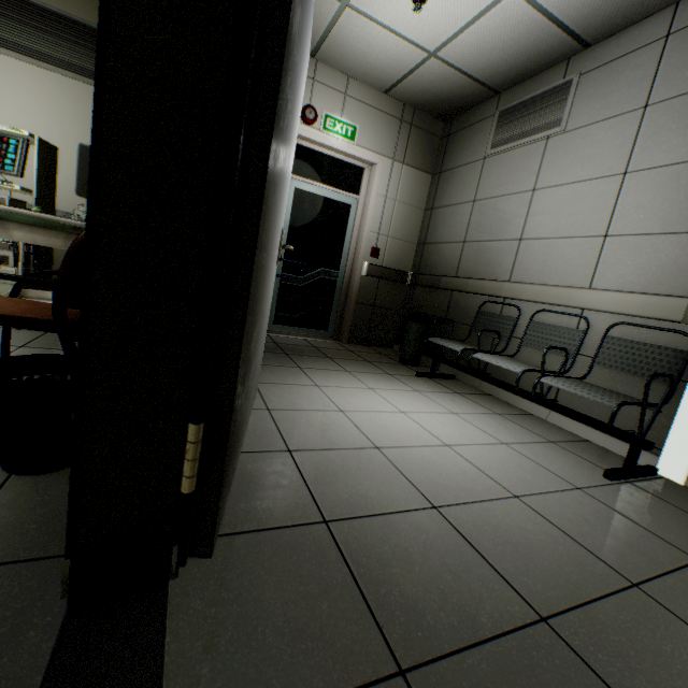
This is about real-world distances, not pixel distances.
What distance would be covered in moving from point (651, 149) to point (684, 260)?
917 mm

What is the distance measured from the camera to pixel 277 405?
2.21 meters

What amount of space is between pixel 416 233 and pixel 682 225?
10.2ft

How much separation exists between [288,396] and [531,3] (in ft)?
12.0

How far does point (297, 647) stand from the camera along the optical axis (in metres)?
0.80

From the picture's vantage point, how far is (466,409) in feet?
9.65

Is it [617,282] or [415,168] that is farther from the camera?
[415,168]

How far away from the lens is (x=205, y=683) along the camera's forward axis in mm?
698

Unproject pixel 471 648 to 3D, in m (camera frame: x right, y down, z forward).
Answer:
(0.32, 0.78, 0.88)

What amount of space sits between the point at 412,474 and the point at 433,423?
83cm

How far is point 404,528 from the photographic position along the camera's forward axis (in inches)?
50.4

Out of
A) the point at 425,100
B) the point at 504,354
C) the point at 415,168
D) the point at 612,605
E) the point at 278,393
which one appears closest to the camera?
the point at 612,605

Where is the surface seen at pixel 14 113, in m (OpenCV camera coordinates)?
(-3.01, -2.11, 3.14)

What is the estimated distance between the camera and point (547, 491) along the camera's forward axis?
1.77 meters

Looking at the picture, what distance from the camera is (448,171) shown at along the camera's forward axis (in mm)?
4648

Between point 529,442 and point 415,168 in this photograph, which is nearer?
point 529,442

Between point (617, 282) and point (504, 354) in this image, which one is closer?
point (617, 282)

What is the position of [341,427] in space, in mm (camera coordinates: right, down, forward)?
(-16, 501, 2068)

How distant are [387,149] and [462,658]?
200 inches

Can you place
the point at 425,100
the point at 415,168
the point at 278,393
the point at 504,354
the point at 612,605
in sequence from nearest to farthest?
the point at 612,605 → the point at 278,393 → the point at 504,354 → the point at 425,100 → the point at 415,168

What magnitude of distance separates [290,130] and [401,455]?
1618mm

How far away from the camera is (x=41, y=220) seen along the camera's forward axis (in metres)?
2.00

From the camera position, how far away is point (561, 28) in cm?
294
